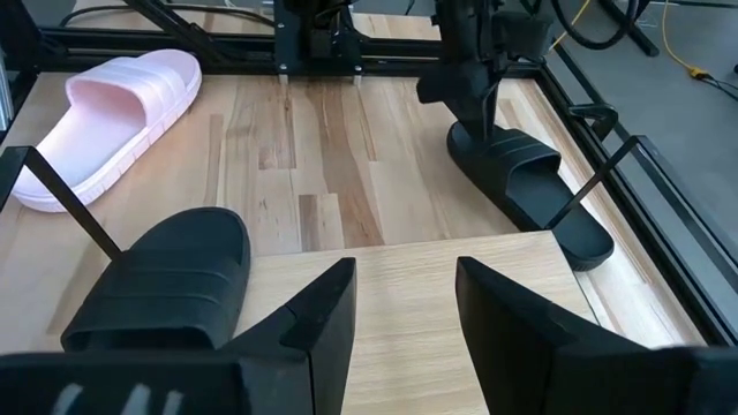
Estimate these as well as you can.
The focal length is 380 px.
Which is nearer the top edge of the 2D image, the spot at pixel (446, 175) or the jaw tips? the spot at pixel (446, 175)
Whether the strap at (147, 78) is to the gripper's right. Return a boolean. false
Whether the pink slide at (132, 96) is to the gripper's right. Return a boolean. false
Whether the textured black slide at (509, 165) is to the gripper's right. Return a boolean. true
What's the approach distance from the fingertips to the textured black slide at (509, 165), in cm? 31.7 cm
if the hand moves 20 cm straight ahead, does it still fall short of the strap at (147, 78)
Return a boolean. true
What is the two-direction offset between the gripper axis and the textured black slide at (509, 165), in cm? 13.8 cm right; 4.8 cm down
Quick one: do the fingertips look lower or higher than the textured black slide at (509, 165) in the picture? lower
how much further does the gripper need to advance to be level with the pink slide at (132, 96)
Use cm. 32.2 cm
